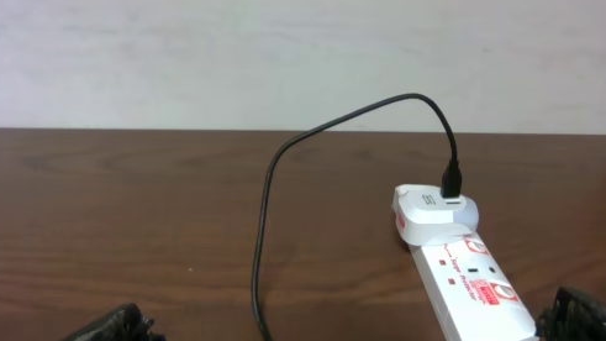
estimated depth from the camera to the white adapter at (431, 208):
334 millimeters
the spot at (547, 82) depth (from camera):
594 millimeters
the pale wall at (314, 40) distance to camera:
562 millimeters
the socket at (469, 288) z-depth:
294 millimeters
